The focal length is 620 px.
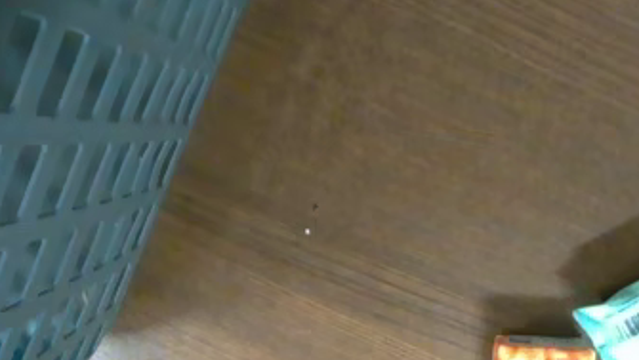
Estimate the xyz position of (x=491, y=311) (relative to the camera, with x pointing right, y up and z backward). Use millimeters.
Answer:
(102, -78, -357)

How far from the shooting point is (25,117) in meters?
0.20

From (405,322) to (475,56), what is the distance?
0.16 metres

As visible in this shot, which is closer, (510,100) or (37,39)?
(37,39)

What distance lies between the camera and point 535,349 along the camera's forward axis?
1.081ft

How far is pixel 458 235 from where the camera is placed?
0.36 m

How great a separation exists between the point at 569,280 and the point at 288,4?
232mm

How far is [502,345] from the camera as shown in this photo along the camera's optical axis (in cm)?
33.5

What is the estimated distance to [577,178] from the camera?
34.7cm

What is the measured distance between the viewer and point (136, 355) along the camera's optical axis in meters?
0.40

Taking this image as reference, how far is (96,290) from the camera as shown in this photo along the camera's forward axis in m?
0.34

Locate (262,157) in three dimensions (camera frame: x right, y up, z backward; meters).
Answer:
(-0.034, 0.013, -0.384)

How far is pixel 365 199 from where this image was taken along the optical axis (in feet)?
1.22

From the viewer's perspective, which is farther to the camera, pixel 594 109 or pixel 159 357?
pixel 159 357

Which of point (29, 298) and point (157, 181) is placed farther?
point (157, 181)

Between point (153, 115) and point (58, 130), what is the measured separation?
0.09 m

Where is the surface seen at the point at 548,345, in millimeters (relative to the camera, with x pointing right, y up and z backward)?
(128, -93, -330)

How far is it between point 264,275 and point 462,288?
12.2cm

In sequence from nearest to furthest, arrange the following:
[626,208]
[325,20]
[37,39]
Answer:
[37,39]
[626,208]
[325,20]

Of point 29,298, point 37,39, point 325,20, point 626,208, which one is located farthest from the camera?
point 325,20

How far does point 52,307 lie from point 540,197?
261 mm

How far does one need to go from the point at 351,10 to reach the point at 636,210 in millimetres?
202

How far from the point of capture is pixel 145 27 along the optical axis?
25.1 centimetres
